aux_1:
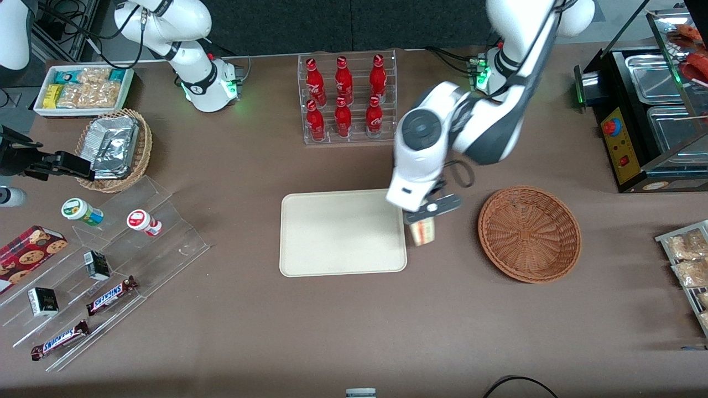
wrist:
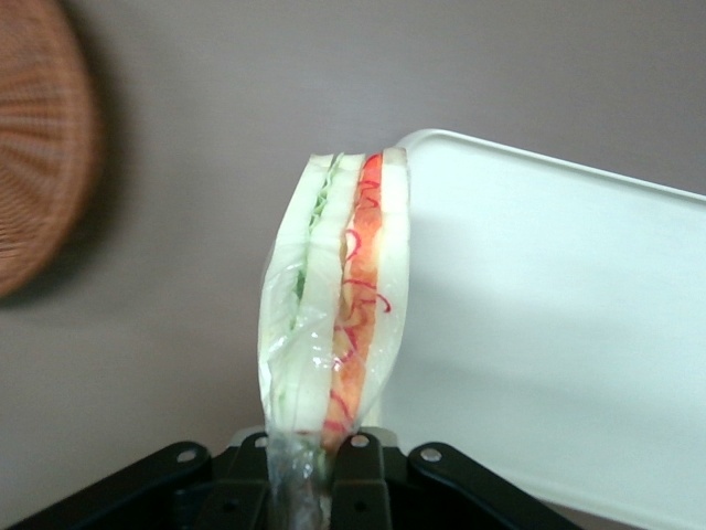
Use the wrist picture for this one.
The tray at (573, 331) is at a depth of 13 inches.
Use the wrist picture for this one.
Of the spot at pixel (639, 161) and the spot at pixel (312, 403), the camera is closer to the spot at pixel (312, 403).
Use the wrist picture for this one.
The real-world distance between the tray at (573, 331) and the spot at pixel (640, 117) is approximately 7 inches.
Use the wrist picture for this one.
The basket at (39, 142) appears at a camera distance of 13 inches.
